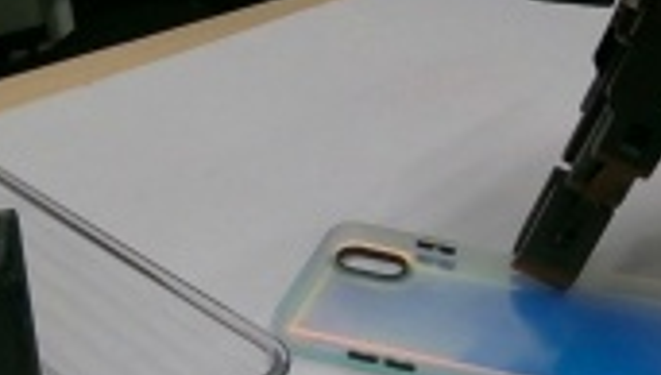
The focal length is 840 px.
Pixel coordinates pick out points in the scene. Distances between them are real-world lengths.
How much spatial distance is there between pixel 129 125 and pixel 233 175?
0.281ft

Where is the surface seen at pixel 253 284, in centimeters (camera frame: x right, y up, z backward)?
(-3.0, -3.8, -33.1)

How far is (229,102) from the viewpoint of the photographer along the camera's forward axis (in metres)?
0.49

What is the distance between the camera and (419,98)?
49.3 centimetres

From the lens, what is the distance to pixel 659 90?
25.8 centimetres

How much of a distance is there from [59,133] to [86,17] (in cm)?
163.4

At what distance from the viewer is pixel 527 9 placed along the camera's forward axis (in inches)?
25.89

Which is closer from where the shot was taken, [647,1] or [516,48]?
[647,1]

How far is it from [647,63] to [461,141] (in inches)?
7.46

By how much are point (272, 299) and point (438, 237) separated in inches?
3.19

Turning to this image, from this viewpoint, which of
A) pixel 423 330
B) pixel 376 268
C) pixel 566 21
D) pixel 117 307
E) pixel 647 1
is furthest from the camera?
pixel 566 21

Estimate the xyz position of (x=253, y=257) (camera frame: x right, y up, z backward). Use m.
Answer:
(-0.031, -0.029, -0.349)

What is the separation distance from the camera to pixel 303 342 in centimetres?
29.9

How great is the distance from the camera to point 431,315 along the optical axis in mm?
311

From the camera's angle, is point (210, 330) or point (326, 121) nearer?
point (210, 330)

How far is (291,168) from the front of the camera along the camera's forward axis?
1.373 ft

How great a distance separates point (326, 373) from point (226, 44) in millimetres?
345

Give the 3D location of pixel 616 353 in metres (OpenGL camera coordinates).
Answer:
(0.102, -0.059, -0.288)

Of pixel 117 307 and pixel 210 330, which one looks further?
pixel 117 307

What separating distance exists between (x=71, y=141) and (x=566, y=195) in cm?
26.8

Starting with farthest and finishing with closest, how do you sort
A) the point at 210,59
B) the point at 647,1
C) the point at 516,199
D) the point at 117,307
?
the point at 210,59
the point at 516,199
the point at 647,1
the point at 117,307

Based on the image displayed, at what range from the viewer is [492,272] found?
0.33m

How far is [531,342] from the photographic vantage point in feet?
0.97
